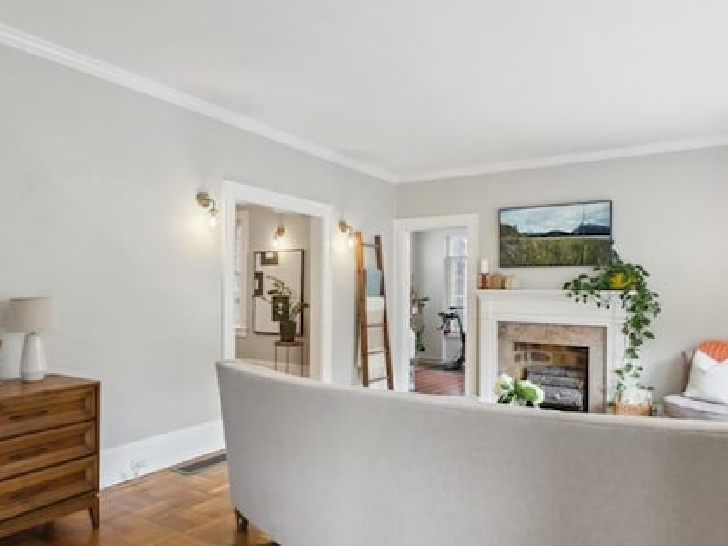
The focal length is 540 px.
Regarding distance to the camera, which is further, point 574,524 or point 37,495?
point 37,495

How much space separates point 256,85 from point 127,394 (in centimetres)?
217

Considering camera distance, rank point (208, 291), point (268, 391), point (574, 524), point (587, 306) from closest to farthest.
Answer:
point (574, 524) → point (268, 391) → point (208, 291) → point (587, 306)

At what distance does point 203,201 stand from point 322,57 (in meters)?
1.37

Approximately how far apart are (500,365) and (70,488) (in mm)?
4117

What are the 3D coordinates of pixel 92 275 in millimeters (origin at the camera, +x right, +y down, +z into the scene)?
(-1635, 16, 3186)

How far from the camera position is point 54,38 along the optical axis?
2875mm

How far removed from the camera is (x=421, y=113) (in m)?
4.07

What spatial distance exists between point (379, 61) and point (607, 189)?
9.91 feet

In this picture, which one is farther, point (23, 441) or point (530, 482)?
point (23, 441)

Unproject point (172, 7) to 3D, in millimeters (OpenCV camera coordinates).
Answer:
(-916, -1262, 2541)

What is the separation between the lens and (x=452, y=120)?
13.9ft

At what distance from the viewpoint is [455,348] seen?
29.6ft

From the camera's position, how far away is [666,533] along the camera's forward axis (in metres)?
1.49

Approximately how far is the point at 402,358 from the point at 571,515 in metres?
4.71

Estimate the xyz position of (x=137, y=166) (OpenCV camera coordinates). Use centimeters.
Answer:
(-147, -69, 345)

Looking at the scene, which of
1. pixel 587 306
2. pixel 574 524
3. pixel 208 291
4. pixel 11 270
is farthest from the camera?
pixel 587 306

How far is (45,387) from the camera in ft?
8.25

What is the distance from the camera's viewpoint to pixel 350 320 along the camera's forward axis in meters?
5.63

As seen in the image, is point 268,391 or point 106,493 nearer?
point 268,391

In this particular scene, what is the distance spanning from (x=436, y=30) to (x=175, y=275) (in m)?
2.30

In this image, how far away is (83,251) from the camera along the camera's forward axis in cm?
314

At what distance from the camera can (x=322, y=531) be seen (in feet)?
6.76
